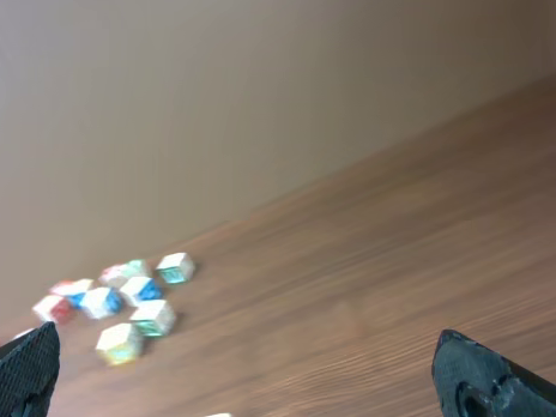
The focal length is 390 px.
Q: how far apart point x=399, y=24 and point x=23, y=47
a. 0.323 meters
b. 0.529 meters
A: b.
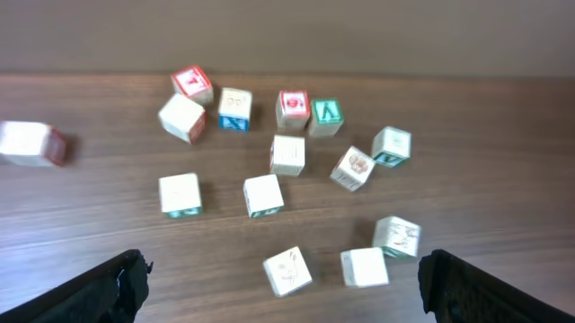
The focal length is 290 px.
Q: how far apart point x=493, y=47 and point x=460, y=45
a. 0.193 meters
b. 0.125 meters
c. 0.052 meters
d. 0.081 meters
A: c.
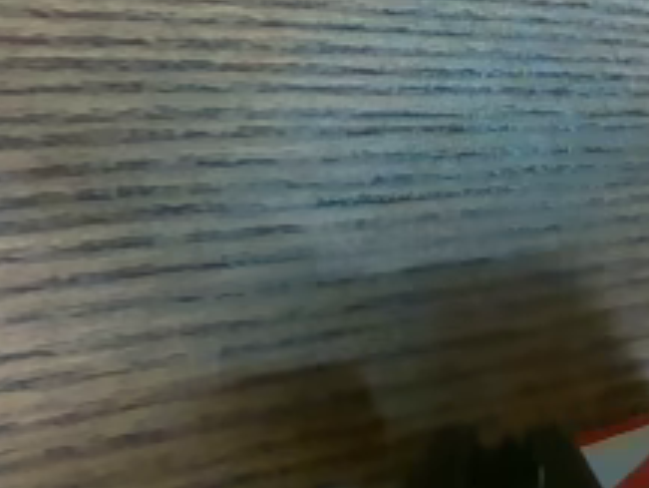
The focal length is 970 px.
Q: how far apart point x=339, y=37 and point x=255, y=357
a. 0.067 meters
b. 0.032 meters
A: b.
